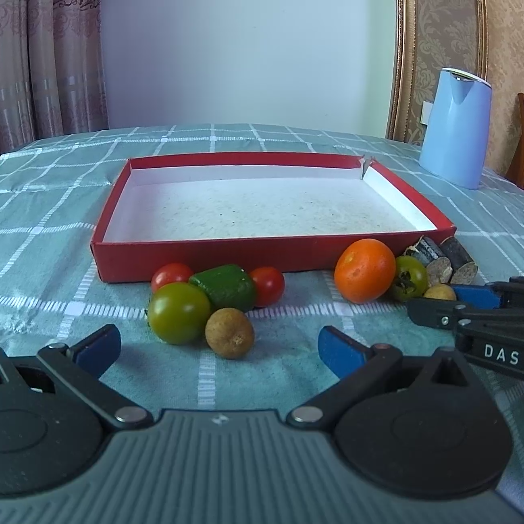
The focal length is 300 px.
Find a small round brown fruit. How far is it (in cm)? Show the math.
Pixel: (229, 330)
Endpoints: (211, 315), (247, 351)
Span in pixels = √((247 − 211)² + (351 − 315)²) = 51 px
Actual span ≈ 2.6 cm
Depth = focal length × actual span / span in pixels = 300 × 2.6 / 51 = 15.3 cm
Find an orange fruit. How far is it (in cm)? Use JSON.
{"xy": [365, 268], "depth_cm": 17.5}
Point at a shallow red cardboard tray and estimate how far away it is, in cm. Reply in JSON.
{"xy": [289, 211], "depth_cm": 29.5}
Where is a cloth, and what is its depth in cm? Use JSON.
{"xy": [1, 268], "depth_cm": 21.2}
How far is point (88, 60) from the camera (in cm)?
103.6
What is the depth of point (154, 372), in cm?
14.3
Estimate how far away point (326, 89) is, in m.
0.98
